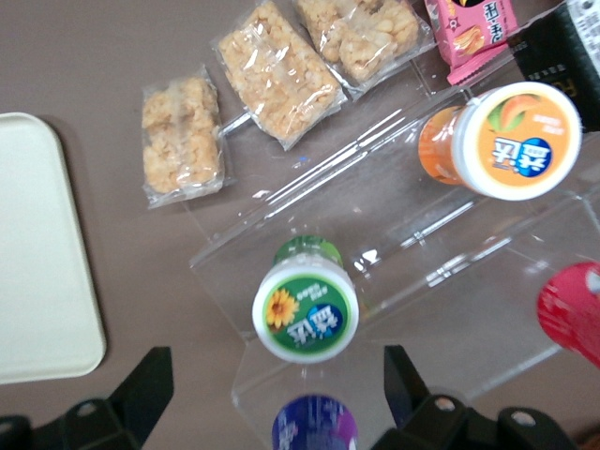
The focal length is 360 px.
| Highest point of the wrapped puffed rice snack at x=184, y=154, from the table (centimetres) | 5.8 |
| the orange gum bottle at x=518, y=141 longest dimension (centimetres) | 9.0 |
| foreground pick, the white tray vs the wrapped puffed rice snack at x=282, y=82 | wrapped puffed rice snack |
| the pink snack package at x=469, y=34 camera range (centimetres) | 25.7 |
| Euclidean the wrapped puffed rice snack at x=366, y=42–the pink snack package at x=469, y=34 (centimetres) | 7.3 |
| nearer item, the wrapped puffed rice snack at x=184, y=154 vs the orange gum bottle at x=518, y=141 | orange gum bottle |
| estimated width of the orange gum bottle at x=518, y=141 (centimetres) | 5.3 |
